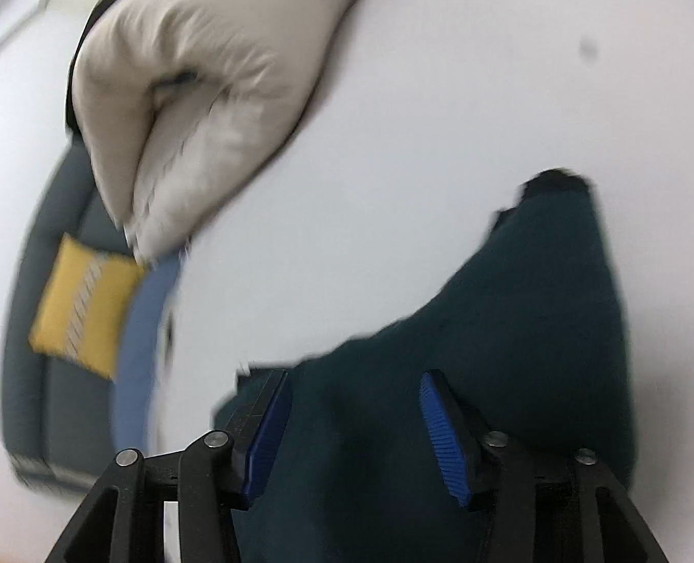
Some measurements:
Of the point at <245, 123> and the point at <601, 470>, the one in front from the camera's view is the point at <601, 470>.
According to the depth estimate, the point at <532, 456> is 6.3 cm from the camera.
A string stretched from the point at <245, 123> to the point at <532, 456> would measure 40.3 cm.
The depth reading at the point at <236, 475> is 6.5 cm.
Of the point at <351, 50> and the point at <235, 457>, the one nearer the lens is the point at <235, 457>.
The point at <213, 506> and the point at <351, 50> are 44.8 cm apart.
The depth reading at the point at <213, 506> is 5.0 cm.
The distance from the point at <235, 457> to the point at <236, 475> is 0.6 cm.
